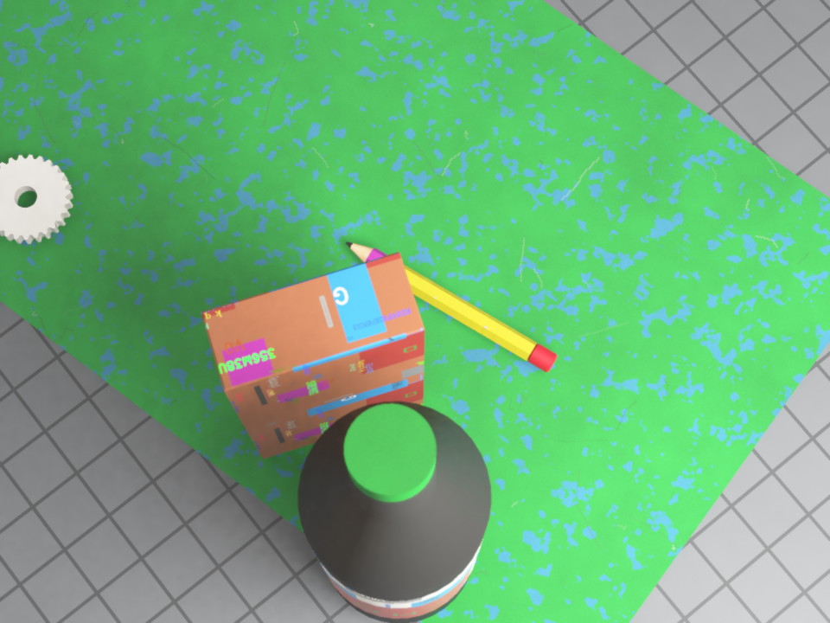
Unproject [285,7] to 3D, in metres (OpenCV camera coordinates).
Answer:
(-0.070, -0.164, 0.906)

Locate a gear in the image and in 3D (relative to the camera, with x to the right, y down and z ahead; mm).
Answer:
[45,204], at (-192, -55, 871)

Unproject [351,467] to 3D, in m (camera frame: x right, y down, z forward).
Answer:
(-0.021, 0.051, 0.542)

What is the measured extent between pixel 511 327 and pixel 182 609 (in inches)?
8.59

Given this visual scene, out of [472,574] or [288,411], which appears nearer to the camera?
[288,411]

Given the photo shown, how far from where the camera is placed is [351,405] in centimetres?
78.5

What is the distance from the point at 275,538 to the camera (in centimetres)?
83.8

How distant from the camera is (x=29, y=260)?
0.872 meters

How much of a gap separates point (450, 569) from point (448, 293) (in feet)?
0.786

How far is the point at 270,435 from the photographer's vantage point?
793mm

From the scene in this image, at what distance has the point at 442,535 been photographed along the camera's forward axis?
0.624 m

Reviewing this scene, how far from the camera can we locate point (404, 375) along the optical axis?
2.486 feet

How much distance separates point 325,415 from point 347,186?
14.7 centimetres

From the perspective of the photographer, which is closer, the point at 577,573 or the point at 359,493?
the point at 359,493

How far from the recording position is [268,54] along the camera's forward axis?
89.9 centimetres

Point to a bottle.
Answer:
[395,509]

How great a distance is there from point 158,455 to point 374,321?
0.698 feet

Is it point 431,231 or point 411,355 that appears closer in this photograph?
point 411,355

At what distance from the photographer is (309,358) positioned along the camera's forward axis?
67.8 cm
